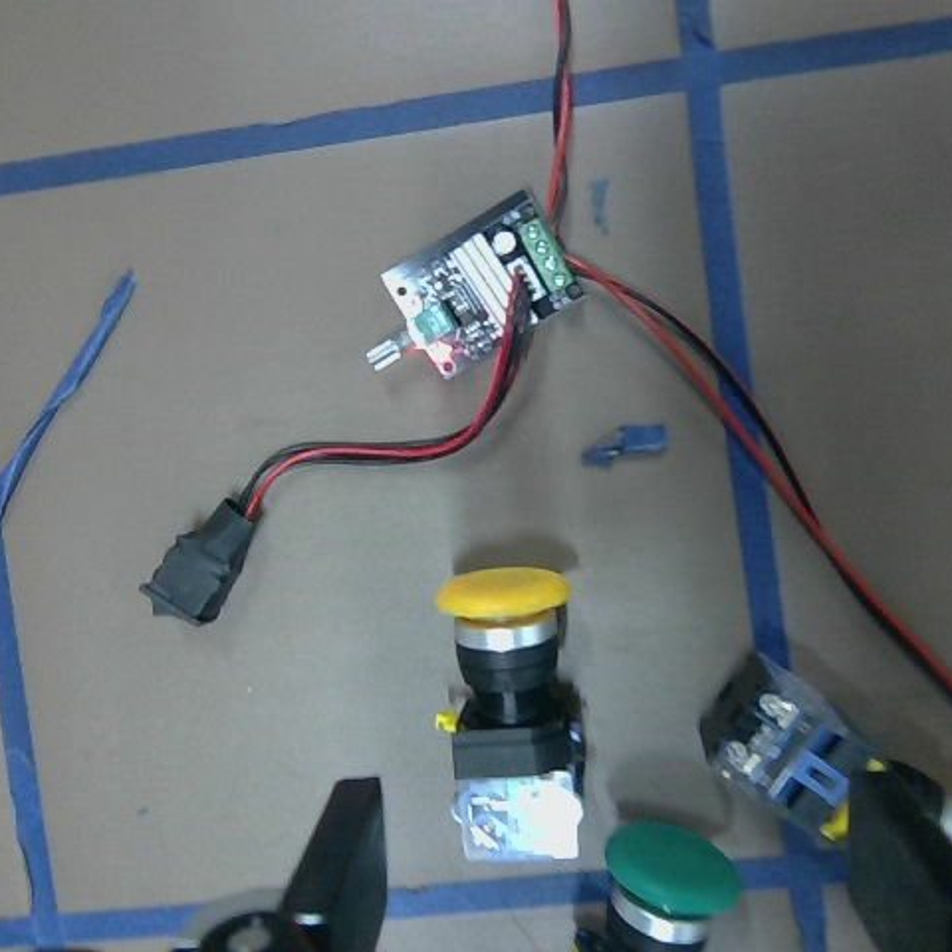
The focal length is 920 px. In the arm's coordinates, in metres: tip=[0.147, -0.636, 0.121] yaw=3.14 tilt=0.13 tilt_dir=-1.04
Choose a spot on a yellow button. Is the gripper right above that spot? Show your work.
Yellow button: at (490, 594)
Going straight down, the gripper lands at: (609, 665)
Offset right in the image ≈ -0.031 m
Offset up in the image ≈ 0.027 m
Image right, in the arm's axes = (cos(yaw), sin(yaw)) = (cos(3.14), sin(3.14)) = (-1.000, 0.002)
Image up, in the arm's axes = (-sin(yaw), cos(yaw)) = (-0.002, -1.000)
Move = offset right × image right + offset up × image up = -0.031 × (-1.000, 0.002) + 0.027 × (-0.002, -1.000) = (0.031, -0.027) m
Goal = tip + move = (0.147, -0.636) + (0.031, -0.027) = (0.178, -0.663) m
Distance to move = √(0.031² + (-0.027)²) = 0.041 m
Lined up (within 0.02 m)? 0.041 ≥ 0.02, so no
